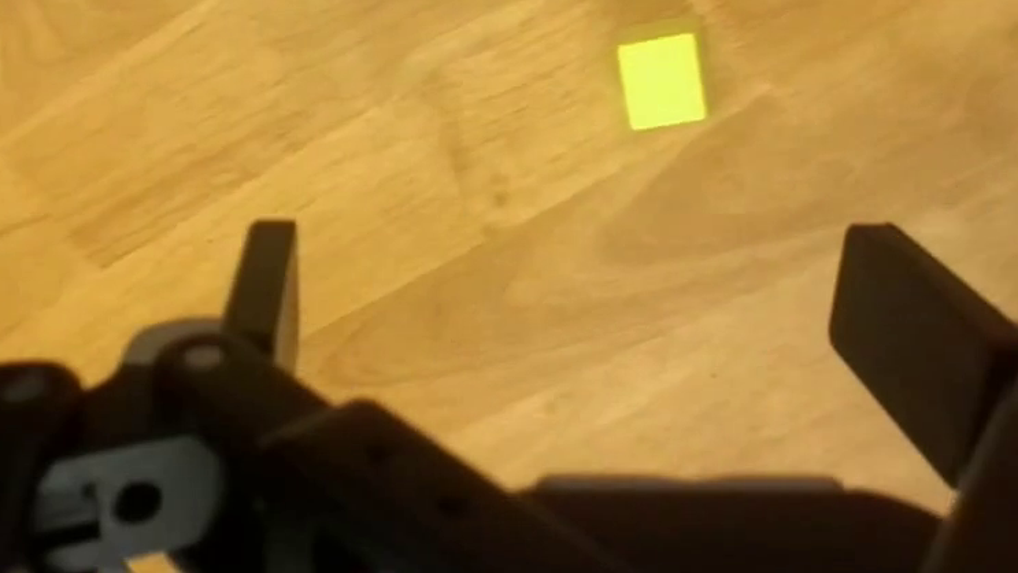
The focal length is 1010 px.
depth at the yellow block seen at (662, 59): 37 cm
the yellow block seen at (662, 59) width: 3 cm
